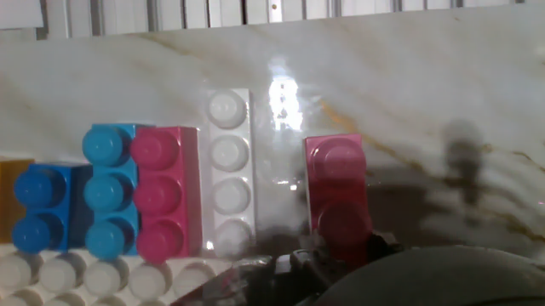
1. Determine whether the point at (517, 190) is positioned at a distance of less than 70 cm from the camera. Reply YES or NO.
YES
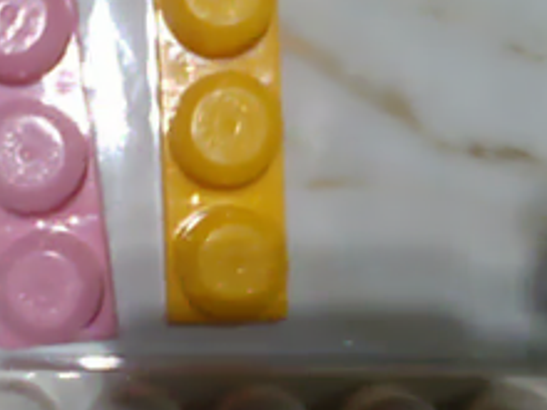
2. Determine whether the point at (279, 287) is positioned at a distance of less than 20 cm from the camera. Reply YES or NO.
NO
